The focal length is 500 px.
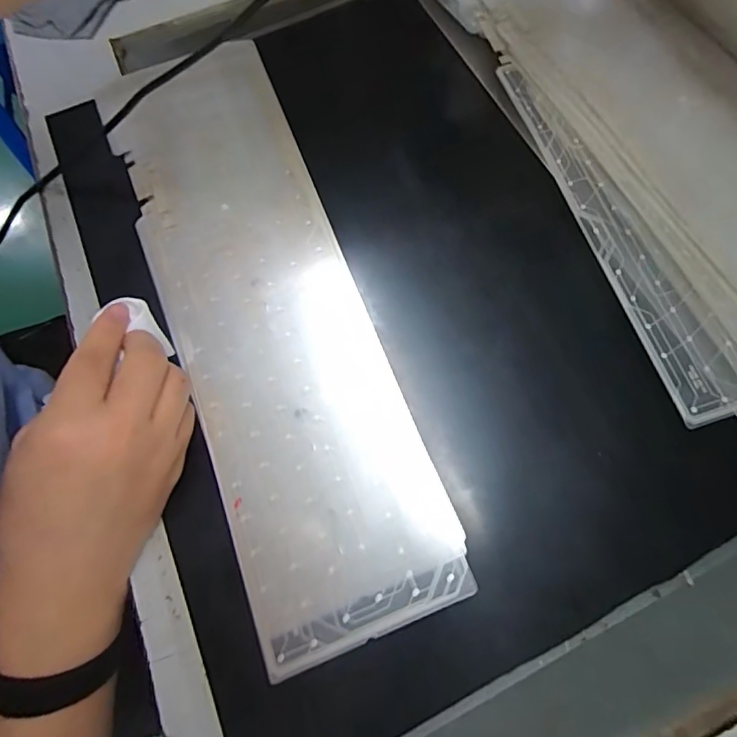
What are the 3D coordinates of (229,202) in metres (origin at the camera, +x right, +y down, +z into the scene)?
(-0.099, -0.119, 0.347)

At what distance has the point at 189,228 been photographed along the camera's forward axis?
1.123ft

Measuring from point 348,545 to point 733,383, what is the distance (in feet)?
0.752

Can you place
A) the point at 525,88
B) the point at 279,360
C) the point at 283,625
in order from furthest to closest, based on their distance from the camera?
the point at 525,88
the point at 279,360
the point at 283,625

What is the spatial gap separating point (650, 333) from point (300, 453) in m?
0.215

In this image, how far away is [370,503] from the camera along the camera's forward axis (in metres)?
0.279

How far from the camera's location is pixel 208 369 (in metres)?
0.308

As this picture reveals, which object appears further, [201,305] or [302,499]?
[201,305]

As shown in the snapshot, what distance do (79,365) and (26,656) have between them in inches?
5.53

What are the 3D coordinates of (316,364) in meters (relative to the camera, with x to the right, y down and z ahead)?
(-0.032, -0.003, 0.304)

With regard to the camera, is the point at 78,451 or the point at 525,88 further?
the point at 525,88

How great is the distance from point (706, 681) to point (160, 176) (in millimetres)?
451

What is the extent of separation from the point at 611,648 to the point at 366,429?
0.166 meters

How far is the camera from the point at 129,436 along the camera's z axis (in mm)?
242

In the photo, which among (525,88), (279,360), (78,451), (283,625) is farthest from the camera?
(525,88)

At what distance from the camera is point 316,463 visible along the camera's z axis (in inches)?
11.34

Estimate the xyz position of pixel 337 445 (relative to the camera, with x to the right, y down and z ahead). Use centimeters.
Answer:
(-1.7, 4.4, 29.0)

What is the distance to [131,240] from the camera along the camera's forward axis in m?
0.352

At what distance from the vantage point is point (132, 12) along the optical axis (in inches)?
16.98

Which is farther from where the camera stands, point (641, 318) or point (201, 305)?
point (201, 305)

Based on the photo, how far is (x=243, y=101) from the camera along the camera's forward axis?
0.376 metres

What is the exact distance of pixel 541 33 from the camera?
0.346 m

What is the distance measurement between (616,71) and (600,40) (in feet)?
0.097
